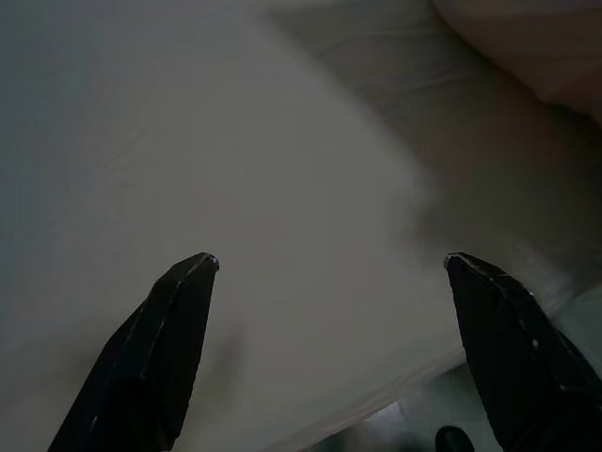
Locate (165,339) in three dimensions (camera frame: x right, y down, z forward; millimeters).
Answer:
(-28, 23, 75)

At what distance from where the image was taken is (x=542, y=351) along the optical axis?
0.070 metres

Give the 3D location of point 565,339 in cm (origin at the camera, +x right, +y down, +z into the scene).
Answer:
(5.0, 2.2, 7.2)

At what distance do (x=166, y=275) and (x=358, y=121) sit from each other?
0.388 meters

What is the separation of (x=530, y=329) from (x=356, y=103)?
41.9 centimetres

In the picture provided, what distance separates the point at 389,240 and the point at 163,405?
1.092ft

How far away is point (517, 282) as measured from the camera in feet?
0.277

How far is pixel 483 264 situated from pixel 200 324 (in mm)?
74

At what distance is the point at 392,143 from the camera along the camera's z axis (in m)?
0.438

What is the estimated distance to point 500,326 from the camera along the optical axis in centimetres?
8.2

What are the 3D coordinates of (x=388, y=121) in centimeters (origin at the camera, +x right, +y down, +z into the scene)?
(9.9, -12.1, 45.2)

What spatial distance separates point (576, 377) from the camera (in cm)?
6.5

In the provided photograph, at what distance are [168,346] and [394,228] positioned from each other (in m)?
0.337

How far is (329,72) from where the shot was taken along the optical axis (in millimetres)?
476

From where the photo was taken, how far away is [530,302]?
0.079 metres

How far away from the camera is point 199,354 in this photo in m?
0.097

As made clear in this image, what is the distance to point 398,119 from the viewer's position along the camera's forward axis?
1.498 ft
